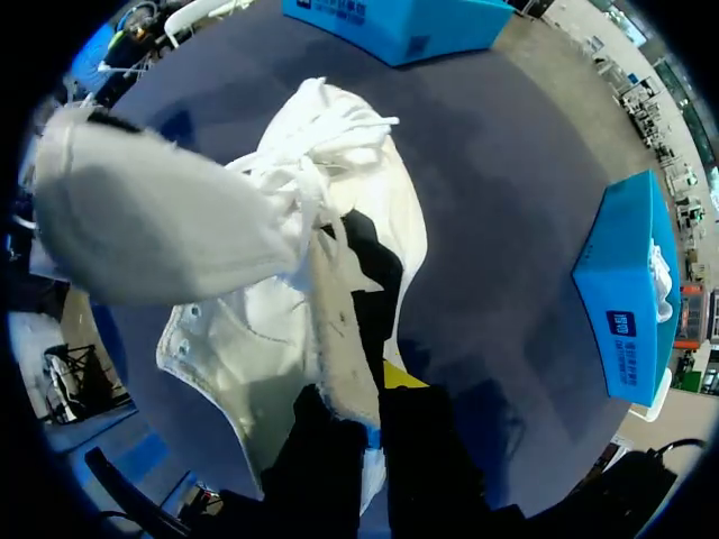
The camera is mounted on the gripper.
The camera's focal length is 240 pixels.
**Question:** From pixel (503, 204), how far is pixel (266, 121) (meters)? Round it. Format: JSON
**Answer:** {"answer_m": 0.32}

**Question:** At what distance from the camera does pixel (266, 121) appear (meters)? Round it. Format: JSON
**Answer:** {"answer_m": 0.23}

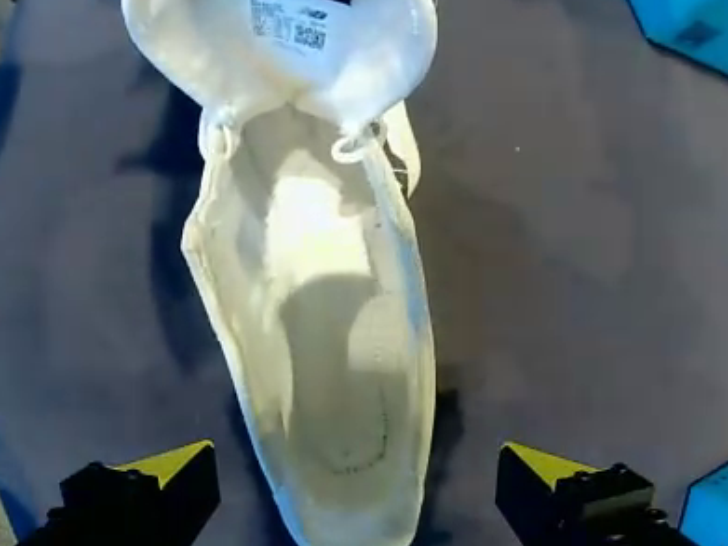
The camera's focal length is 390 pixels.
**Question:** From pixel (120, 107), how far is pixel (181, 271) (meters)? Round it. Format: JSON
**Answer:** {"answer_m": 0.14}

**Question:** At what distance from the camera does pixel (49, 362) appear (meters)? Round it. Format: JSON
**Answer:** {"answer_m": 0.21}

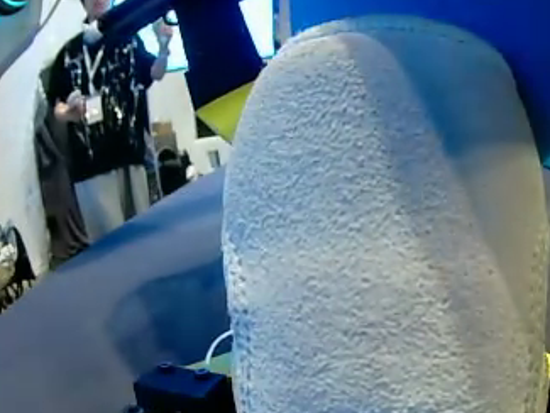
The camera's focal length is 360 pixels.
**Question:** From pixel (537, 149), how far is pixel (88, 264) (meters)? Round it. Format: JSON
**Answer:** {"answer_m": 0.39}

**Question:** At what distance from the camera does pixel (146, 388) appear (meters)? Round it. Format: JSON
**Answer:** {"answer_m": 0.08}

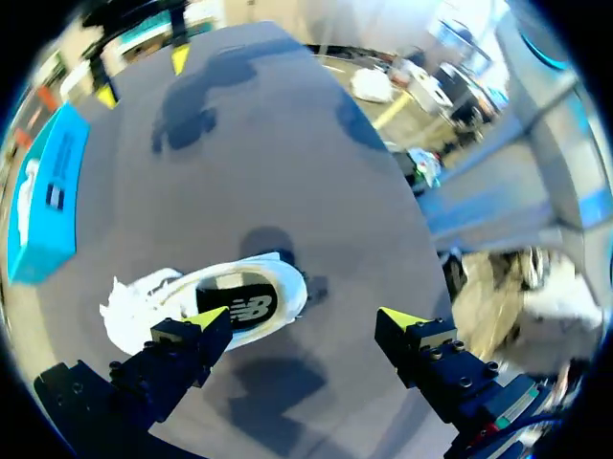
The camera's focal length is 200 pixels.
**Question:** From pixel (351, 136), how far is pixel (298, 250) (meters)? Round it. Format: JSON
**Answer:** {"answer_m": 0.22}

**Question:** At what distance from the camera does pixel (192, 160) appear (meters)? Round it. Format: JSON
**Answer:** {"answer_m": 0.27}

